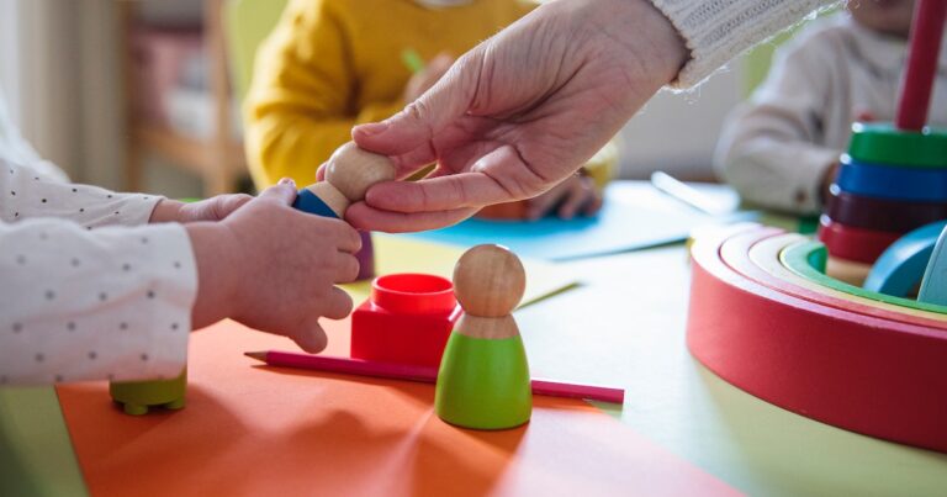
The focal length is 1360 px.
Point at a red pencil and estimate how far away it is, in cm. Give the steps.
Location: (422, 373)
Edges: (244, 354), (622, 395)
Size in the image = √((622 - 244)² + (395 - 354)²) = 380 px
Physical size ≈ 15.7 cm
Depth = focal length × physical size / size in the image = 1360 × 15.7 / 380 = 56.2 cm
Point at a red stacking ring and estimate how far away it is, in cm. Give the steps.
Location: (853, 241)
Edges: (819, 233), (887, 247)
Size in the image = √((887 - 819)² + (247 - 233)²) = 69 px
Physical size ≈ 3.5 cm
Depth = focal length × physical size / size in the image = 1360 × 3.5 / 69 = 69.0 cm
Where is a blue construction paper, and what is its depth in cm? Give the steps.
Location: (586, 236)
Edges: (413, 236), (719, 218)
Size in the image = √((719 - 413)² + (236 - 218)²) = 307 px
Physical size ≈ 19.6 cm
Depth = focal length × physical size / size in the image = 1360 × 19.6 / 307 = 86.8 cm
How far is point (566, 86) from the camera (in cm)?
62.2
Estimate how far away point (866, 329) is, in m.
0.530
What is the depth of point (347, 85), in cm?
103.3
